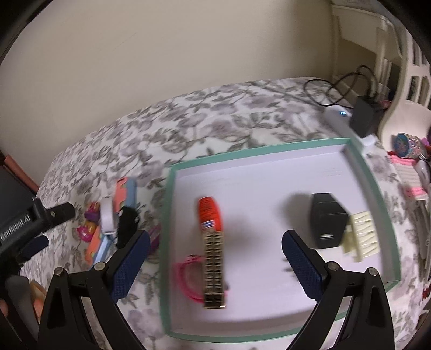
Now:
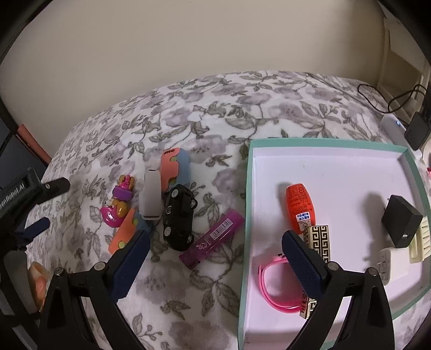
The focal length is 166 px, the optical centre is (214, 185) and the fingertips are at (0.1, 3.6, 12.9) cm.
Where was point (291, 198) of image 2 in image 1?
[200, 210]
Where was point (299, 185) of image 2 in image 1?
[207, 198]
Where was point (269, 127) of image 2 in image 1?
[196, 147]
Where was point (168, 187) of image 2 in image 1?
[119, 209]
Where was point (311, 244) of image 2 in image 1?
[205, 247]
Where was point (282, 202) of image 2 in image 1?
[198, 213]
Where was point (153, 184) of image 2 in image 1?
[108, 207]
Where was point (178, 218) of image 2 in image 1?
[126, 231]
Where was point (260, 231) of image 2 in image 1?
[179, 238]
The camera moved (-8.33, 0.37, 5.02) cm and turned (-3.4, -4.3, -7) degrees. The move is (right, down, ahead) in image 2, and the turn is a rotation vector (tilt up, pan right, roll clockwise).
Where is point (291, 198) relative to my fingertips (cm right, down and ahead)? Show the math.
Match in image 1: (200, 210)
Lens distortion: too large to triangulate
Estimated depth ≈ 15.4 cm
Right of the camera ≈ 7.8 cm
Down from the camera ≈ 1.4 cm
From the fingertips = (right, down, depth) - fingertips = (7.8, 1.4, 15.4) - (0.1, 3.6, 12.9) = (7.7, -2.2, 2.5) cm
If I closed now, would that point be between the fingertips? no
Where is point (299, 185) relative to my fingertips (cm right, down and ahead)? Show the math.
Match in image 1: (207, 198)
Lens distortion: too large to triangulate
Estimated depth ≈ 15.7 cm
Right of the camera ≈ 8.9 cm
Down from the camera ≈ 0.1 cm
From the fingertips = (right, down, depth) - fingertips = (8.9, 0.1, 15.7) - (0.1, 3.6, 12.9) = (8.8, -3.5, 2.8) cm
If I closed now, would that point be between the fingertips? no
